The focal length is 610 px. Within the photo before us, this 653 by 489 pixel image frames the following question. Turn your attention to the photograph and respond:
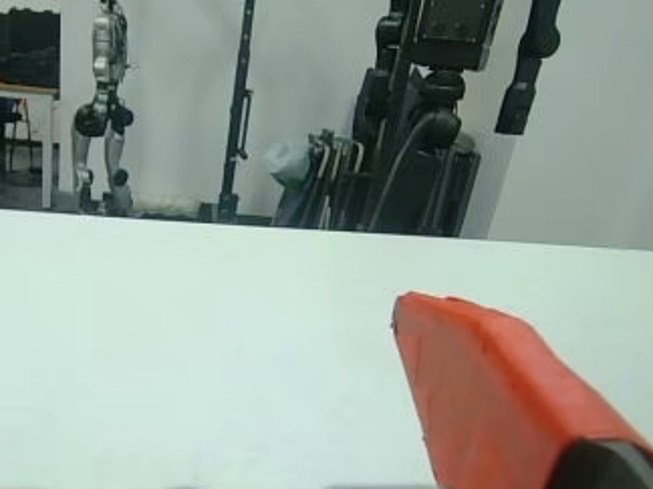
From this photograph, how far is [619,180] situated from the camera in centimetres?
258.2

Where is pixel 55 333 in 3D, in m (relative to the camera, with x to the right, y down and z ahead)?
(-0.161, 0.050, 0.341)

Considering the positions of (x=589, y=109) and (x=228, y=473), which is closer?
(x=228, y=473)

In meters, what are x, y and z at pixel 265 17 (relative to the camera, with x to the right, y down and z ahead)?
(-0.248, -0.855, 2.516)

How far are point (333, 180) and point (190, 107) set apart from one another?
63.9cm

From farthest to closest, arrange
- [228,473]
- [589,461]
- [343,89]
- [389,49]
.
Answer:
[343,89]
[389,49]
[228,473]
[589,461]

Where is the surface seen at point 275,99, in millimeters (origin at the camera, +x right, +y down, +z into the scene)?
(-215, -573, 2597)

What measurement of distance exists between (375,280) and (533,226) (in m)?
2.100

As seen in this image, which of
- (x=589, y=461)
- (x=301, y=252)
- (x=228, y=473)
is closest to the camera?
(x=589, y=461)

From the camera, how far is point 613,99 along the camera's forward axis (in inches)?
99.02

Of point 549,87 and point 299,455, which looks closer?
point 299,455

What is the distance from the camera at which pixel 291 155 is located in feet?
8.268

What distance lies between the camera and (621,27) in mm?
2469

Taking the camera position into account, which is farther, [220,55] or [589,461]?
[220,55]

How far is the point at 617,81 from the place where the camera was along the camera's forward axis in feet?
8.220

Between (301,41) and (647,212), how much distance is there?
1444 mm

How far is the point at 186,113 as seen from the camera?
8.145 feet

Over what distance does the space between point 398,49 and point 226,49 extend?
0.778 m

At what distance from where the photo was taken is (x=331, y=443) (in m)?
0.284

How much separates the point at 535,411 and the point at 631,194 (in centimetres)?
273.4

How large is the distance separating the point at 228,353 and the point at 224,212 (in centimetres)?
208.3

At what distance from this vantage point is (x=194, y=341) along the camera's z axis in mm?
371

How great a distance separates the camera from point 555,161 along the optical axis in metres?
2.524
